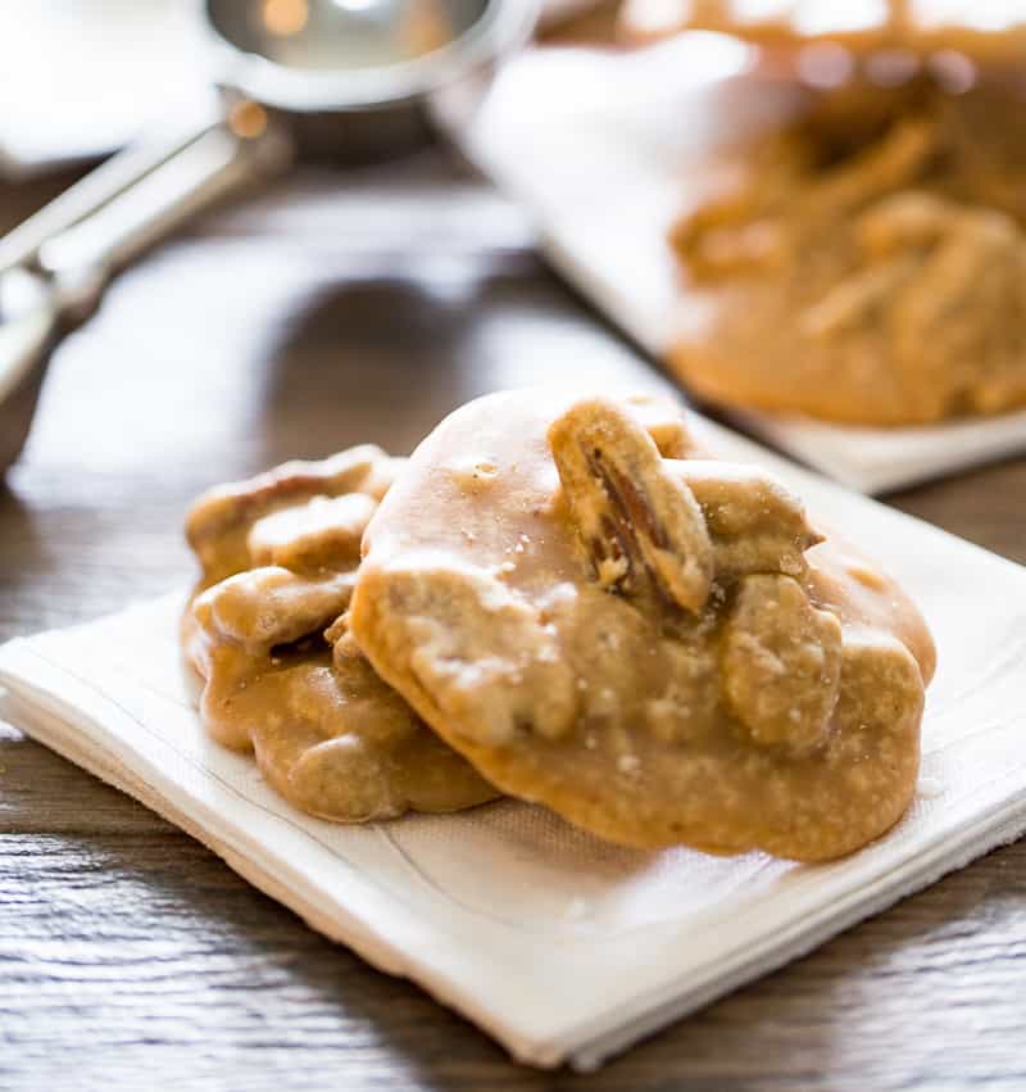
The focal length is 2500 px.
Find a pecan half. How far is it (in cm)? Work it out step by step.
Location: (630, 507)
Opposite edges: (571, 409), (691, 610)
Size in the image = sqrt((691 - 571)**2 + (610 - 409)**2) = 234 px
Real size ~ 2.9 cm
Distance = focal length * real size / size in the image = 2500 * 2.9 / 234 = 31.0 cm
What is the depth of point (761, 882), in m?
0.305
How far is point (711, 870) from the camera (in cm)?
30.7
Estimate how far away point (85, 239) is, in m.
0.426
